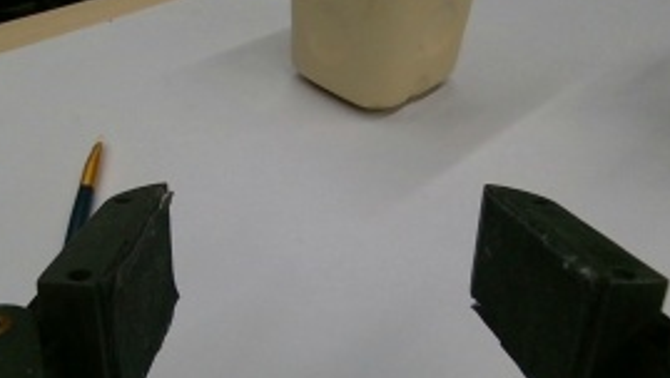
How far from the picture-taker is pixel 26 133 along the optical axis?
0.925ft

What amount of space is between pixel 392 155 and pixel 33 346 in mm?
237

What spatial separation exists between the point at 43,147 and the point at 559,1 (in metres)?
0.415

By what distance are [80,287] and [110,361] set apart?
0.012m

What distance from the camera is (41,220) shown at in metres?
0.231

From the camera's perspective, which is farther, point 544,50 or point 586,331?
point 544,50

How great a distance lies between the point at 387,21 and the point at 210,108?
0.363 feet

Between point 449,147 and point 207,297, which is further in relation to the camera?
point 449,147

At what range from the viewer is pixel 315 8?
298mm

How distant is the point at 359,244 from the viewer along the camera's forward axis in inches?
9.23

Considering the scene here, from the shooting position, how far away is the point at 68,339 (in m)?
0.070

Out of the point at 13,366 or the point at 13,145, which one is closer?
the point at 13,366

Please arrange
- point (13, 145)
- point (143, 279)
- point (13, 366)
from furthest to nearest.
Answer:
point (13, 145) → point (143, 279) → point (13, 366)

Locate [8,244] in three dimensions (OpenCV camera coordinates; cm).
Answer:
(-13.9, 2.4, 21.8)

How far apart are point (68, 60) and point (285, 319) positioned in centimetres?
25.4

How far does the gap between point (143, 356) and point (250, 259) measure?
0.141 m

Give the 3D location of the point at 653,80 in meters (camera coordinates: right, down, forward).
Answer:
(0.205, -0.069, 0.372)

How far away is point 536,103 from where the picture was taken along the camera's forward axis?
0.341m

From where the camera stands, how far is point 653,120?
333 millimetres

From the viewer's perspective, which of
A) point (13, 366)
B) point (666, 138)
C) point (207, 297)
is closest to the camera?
point (13, 366)

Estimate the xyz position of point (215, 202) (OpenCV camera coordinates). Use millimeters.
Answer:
(-56, 6, 249)

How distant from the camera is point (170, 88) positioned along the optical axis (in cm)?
32.7

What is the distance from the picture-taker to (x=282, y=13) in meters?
0.425
